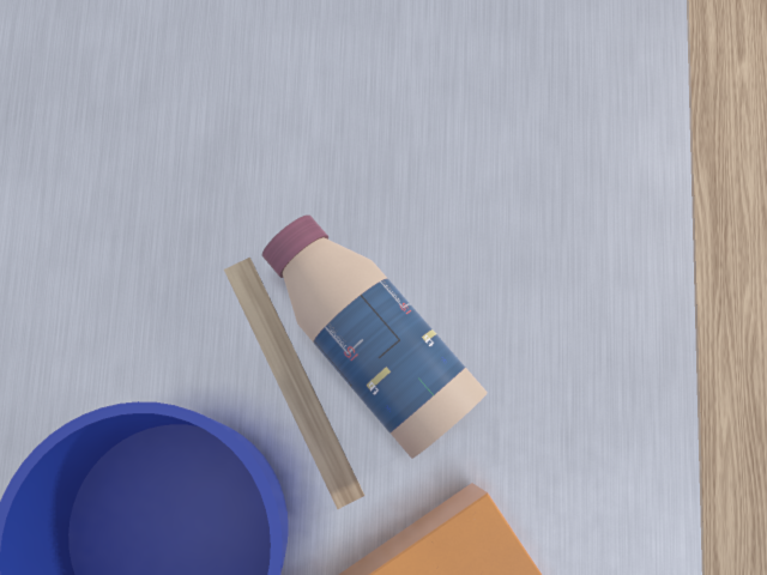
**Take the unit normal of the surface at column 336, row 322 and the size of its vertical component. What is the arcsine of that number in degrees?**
65°

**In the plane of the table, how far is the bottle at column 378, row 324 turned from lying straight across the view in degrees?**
49°

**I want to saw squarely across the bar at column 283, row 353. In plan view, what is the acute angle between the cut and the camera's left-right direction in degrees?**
27°

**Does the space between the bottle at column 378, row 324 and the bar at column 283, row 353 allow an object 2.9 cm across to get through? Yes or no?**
no

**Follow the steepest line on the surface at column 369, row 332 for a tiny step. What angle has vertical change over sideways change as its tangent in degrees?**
3°

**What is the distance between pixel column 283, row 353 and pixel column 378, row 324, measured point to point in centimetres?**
6.3 cm

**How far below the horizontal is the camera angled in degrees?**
80°

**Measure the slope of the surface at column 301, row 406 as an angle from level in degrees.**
0°

